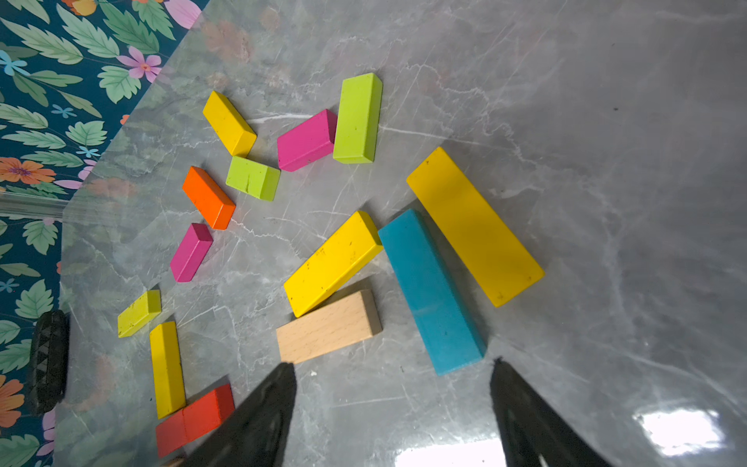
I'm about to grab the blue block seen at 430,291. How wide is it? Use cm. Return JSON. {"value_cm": 3.0}
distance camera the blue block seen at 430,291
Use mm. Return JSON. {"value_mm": 155}
